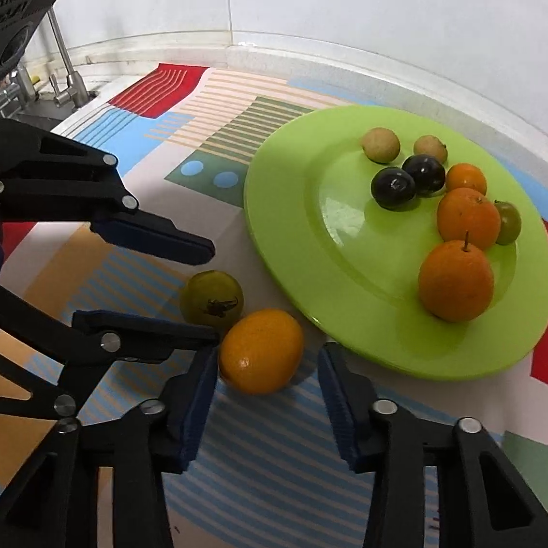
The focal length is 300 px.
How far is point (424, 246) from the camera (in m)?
0.159
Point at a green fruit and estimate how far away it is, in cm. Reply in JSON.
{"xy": [509, 214], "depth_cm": 14.3}
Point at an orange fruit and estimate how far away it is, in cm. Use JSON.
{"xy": [261, 351], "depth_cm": 10.8}
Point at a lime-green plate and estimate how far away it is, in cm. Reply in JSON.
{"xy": [345, 257], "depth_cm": 15.5}
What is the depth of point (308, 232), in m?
0.157
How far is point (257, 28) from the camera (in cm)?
23.3
